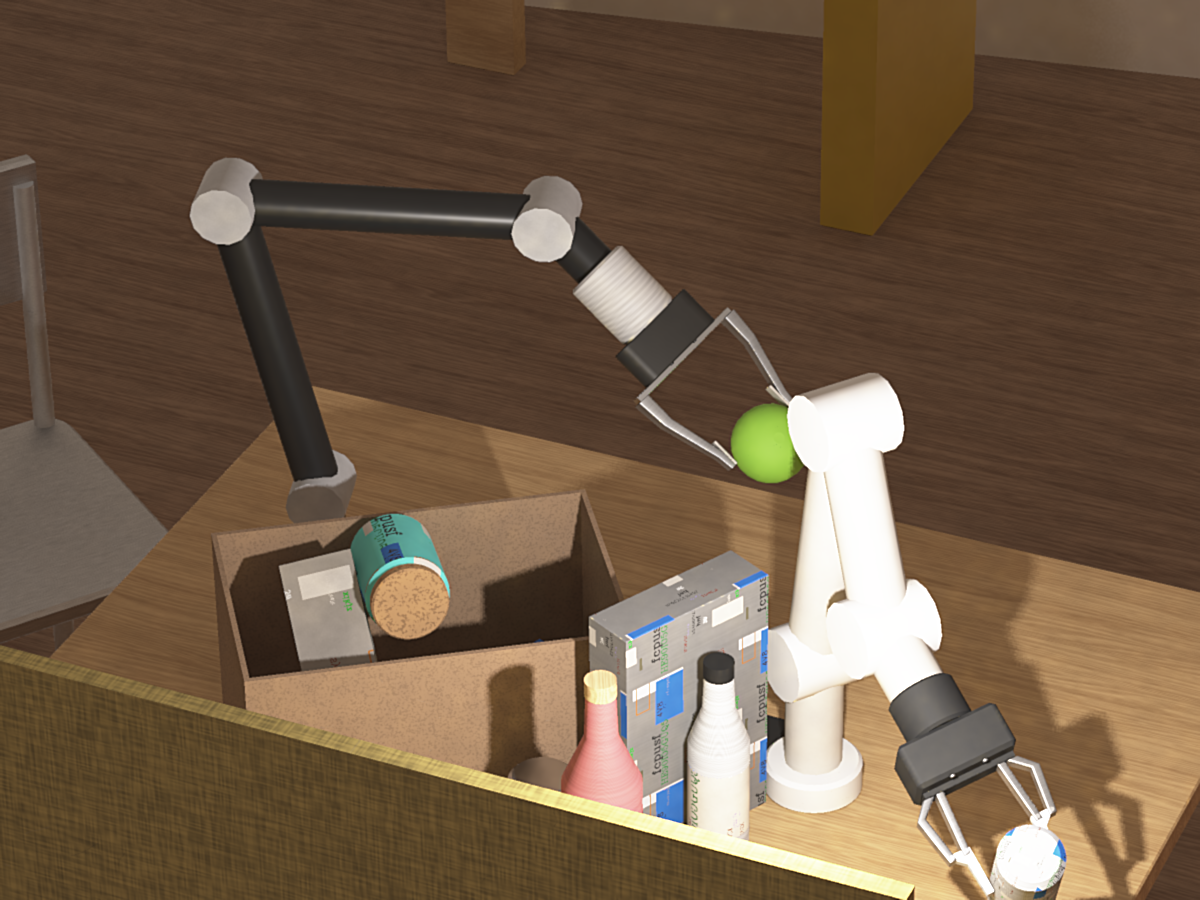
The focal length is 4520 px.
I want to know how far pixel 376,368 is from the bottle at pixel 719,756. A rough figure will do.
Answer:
Approx. 2.7m.
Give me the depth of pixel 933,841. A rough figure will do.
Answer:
Approx. 4.2m.
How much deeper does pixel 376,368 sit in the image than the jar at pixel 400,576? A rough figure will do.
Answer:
Approx. 2.5m.
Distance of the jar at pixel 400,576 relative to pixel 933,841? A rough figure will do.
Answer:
Approx. 0.6m.
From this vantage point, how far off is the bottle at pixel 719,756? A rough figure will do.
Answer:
Approx. 4.3m.
